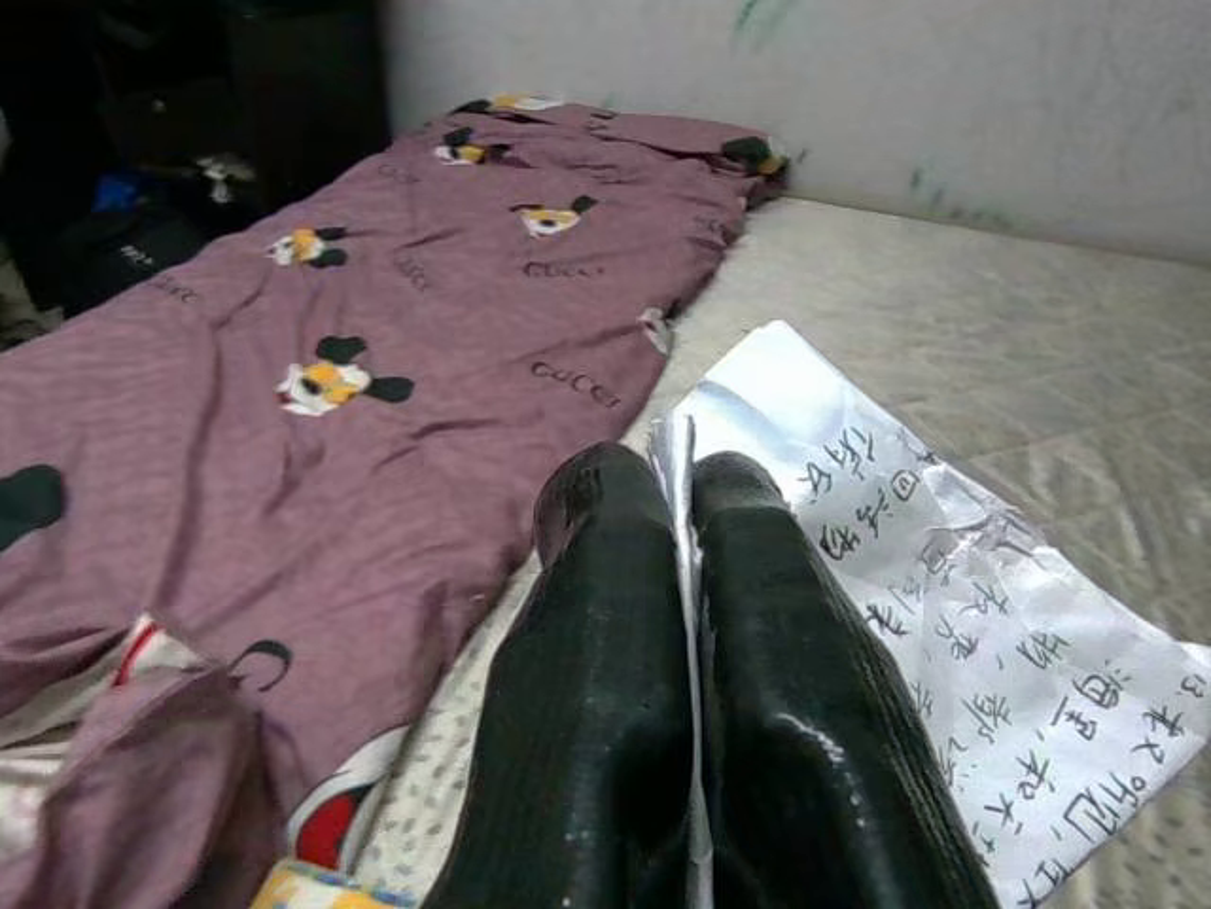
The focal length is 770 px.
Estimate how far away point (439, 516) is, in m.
0.59
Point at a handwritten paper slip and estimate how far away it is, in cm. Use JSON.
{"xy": [1062, 709], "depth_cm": 11.2}
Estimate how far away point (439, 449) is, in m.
0.67
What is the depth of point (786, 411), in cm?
11.1
